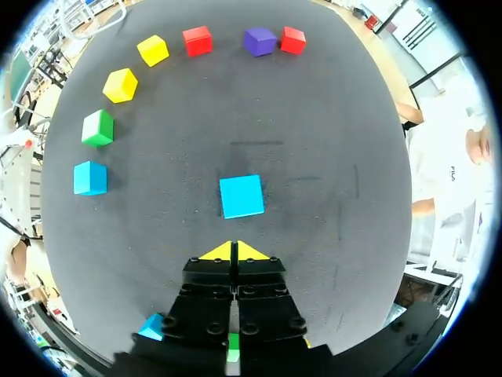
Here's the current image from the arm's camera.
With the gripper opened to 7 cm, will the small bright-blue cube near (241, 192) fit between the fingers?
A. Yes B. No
A
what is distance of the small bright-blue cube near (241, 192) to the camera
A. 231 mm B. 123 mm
B
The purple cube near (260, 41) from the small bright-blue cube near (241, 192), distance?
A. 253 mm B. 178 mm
B
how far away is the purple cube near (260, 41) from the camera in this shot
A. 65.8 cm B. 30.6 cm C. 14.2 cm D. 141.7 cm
C
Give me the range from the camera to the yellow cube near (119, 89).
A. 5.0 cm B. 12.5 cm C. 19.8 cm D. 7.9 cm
B
